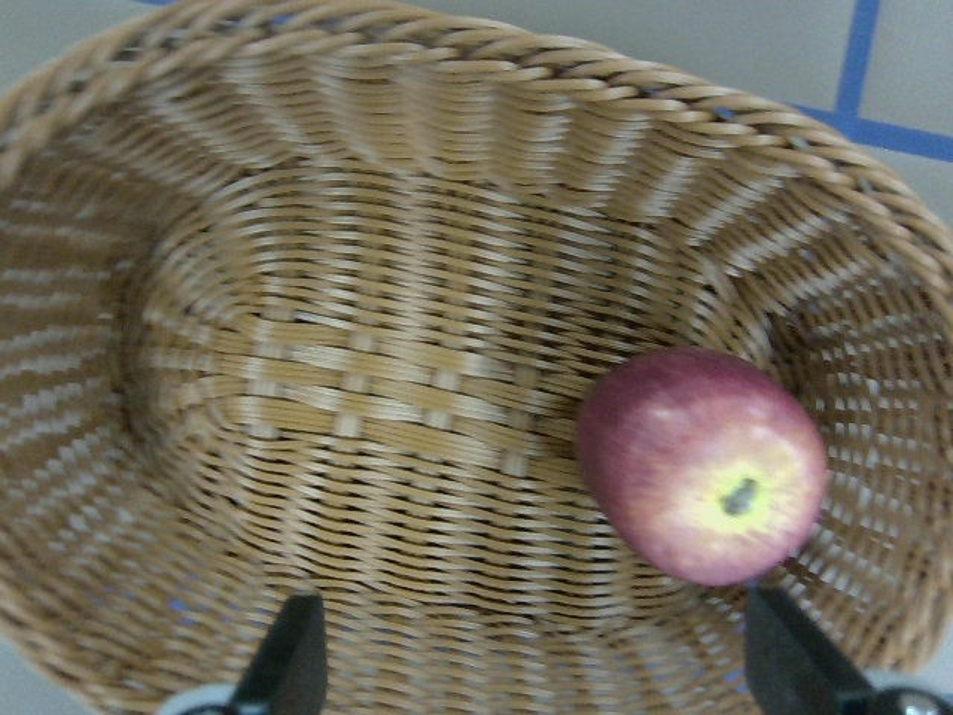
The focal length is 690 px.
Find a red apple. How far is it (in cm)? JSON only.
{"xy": [703, 461], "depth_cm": 21.1}
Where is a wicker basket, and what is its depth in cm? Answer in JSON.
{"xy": [332, 252], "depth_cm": 25.7}
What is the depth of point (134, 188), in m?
0.231
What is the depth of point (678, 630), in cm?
28.2
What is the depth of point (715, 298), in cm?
27.3
